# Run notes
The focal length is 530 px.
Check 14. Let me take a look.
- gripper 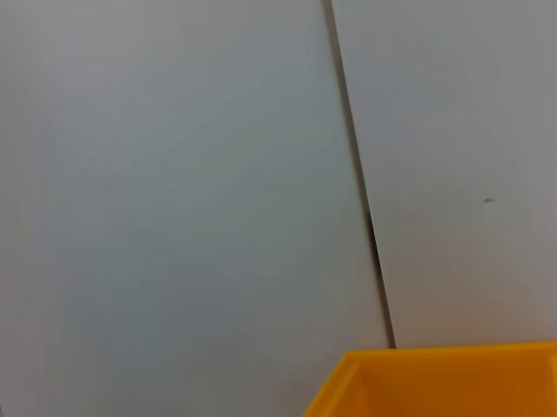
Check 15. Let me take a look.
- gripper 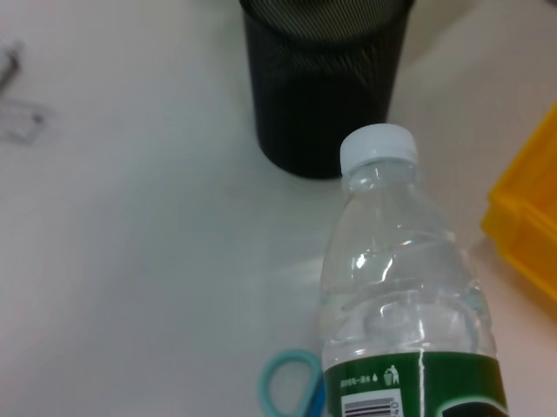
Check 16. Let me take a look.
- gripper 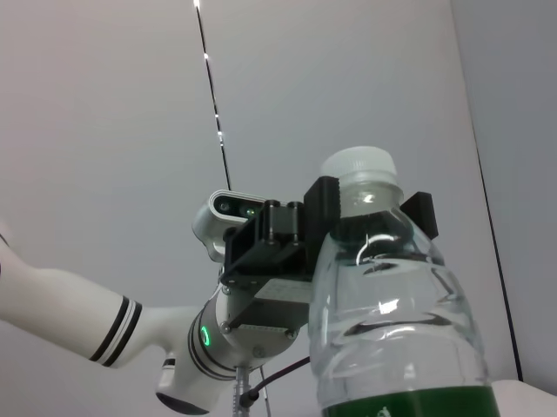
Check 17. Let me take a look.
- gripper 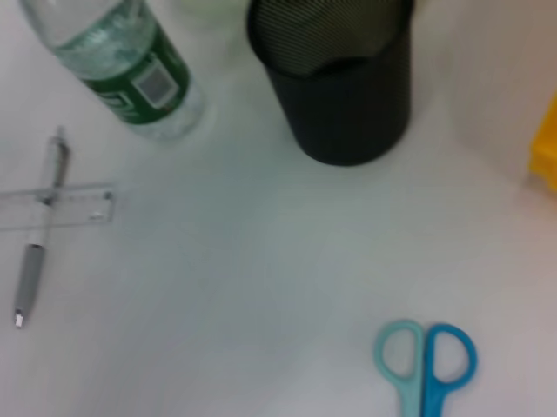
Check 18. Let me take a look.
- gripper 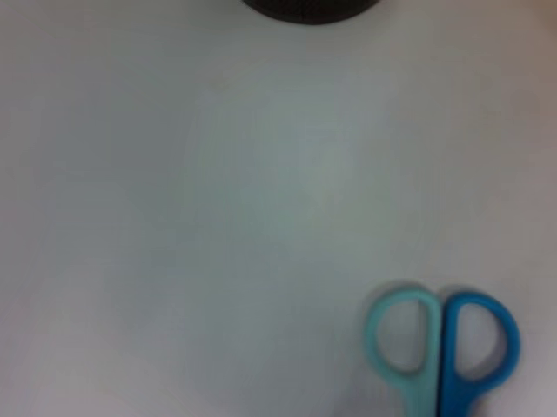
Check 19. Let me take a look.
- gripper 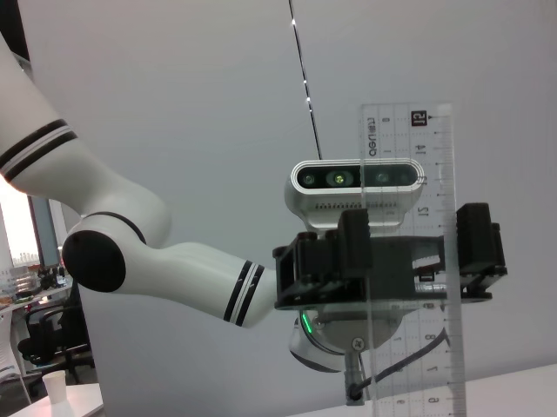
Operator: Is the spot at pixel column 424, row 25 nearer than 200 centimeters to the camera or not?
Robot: Yes.
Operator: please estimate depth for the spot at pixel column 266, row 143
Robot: 80.2 centimeters.
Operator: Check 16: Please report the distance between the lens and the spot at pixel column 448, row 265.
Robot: 82.7 centimeters.
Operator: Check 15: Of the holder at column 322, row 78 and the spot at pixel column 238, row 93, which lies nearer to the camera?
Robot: The holder at column 322, row 78.
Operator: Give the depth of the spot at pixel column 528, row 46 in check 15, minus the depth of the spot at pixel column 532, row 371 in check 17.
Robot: 8.8 centimeters.
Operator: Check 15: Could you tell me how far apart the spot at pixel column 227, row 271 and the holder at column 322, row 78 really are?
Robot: 11.1 centimeters.
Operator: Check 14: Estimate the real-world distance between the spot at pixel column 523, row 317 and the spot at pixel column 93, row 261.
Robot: 33.7 centimeters.
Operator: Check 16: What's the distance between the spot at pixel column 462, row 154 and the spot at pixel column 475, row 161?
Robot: 2.4 centimeters.
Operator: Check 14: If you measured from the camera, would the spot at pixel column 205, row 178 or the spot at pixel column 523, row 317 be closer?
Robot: The spot at pixel column 523, row 317.
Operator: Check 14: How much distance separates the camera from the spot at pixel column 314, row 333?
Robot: 39.0 centimeters.
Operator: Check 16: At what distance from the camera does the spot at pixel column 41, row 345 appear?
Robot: 72.1 centimeters.
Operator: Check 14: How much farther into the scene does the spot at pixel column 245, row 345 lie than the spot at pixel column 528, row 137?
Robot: 9.7 centimeters.
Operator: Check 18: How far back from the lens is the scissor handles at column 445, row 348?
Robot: 18.4 centimeters.
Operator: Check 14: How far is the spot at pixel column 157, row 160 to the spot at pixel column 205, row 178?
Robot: 4.4 centimeters.
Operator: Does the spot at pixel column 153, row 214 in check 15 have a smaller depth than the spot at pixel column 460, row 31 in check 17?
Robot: Yes.
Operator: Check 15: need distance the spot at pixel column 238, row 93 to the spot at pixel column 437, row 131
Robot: 12.9 centimeters.
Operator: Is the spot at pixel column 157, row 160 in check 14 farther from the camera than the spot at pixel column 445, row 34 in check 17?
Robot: Yes.
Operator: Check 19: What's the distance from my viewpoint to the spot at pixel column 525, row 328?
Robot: 82.1 centimeters.
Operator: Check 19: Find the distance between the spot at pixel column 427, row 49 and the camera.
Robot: 79.9 centimeters.
